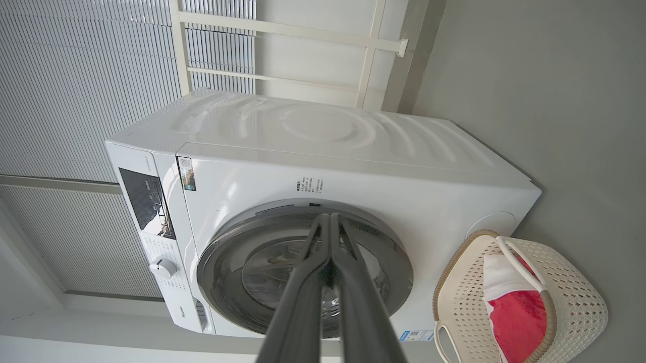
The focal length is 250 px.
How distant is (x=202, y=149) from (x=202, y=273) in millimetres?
243

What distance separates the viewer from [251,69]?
49.36 inches

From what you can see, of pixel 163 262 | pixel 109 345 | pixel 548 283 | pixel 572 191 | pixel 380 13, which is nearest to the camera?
pixel 548 283

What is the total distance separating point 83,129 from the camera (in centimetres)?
141.8

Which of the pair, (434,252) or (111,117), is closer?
(434,252)

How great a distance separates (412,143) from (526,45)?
352mm

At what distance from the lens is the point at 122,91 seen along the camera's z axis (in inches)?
51.78

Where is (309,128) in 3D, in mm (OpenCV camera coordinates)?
(-30, -176, 597)

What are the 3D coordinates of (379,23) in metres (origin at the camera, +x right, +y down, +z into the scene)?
(0.257, -0.797, 1.087)

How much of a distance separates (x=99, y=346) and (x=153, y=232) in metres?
2.10

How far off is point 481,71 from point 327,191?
640 mm

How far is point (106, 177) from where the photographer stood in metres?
1.58

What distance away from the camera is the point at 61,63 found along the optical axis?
122.0 centimetres

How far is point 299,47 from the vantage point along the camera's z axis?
1.21 metres

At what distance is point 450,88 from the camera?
0.87m

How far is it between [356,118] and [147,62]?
4.033 feet

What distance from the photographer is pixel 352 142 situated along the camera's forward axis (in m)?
0.55

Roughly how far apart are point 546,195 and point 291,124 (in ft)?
1.87

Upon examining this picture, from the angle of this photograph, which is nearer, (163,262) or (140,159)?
(140,159)

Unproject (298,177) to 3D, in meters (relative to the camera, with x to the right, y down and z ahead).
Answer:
(-0.043, -0.044, 0.443)

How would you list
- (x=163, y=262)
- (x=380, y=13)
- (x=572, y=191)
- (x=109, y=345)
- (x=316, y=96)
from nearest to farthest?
(x=572, y=191) < (x=163, y=262) < (x=380, y=13) < (x=316, y=96) < (x=109, y=345)

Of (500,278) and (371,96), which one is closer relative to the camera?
(500,278)

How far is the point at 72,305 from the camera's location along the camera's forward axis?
202.6 centimetres
